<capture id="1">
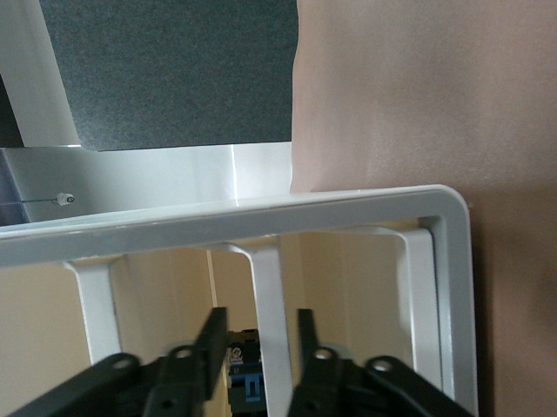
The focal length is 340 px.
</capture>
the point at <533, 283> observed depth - 122 millimetres
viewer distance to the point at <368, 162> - 263 millimetres
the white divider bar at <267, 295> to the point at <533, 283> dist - 99 millimetres
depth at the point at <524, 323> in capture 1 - 127 millimetres
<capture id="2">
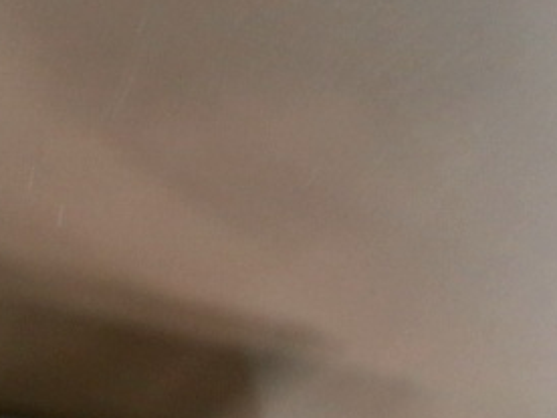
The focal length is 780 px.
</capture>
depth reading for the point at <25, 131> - 295 millimetres
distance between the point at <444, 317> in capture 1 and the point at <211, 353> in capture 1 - 100 millimetres
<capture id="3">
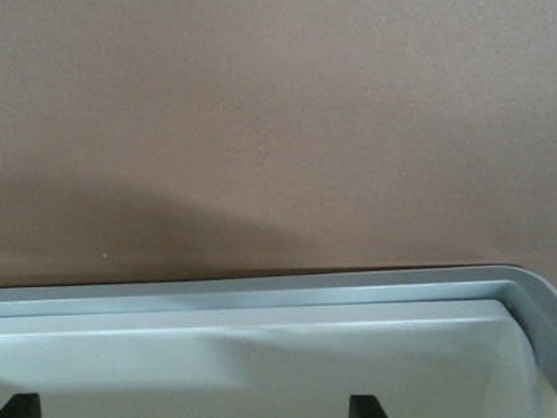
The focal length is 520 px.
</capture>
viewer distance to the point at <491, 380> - 211 millimetres
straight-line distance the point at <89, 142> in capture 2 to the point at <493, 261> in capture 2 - 209 millimetres
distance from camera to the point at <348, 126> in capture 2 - 313 millimetres
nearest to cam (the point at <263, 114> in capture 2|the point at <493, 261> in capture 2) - the point at <263, 114> in capture 2
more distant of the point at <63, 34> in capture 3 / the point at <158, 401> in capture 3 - the point at <158, 401> in capture 3
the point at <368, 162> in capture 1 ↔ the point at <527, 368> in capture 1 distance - 170 millimetres
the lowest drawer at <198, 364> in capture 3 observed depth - 204 millimetres
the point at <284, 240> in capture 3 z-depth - 214 millimetres
